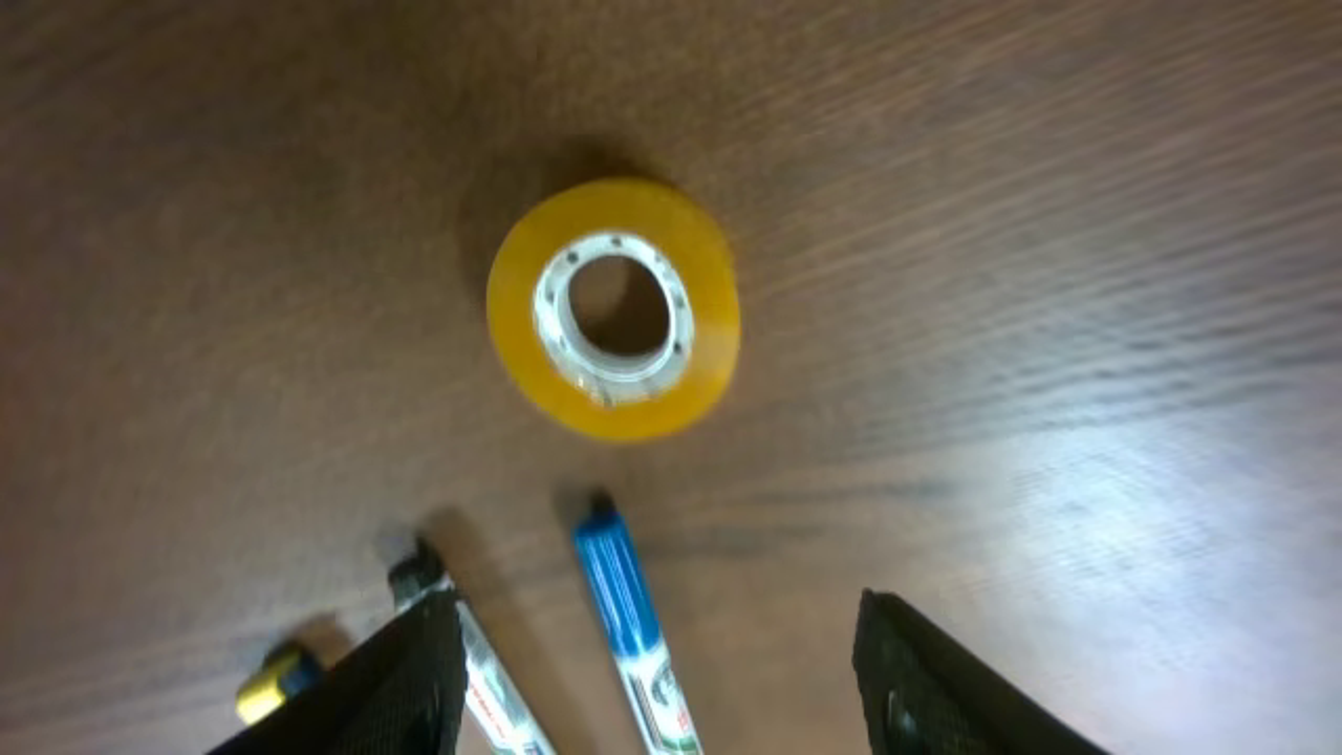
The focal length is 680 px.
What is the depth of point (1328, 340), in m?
0.152
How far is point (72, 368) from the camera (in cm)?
18.3
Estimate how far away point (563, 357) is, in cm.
15.1
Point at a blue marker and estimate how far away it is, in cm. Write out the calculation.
Location: (602, 544)
Opposite edges: (608, 643), (660, 625)
Span in the image = √((660 − 608)² + (643 − 625)²) = 55 px
True span ≈ 1.4 cm
Depth = focal length × true span ÷ span in the image = 680 × 1.4 ÷ 55 = 17.3 cm
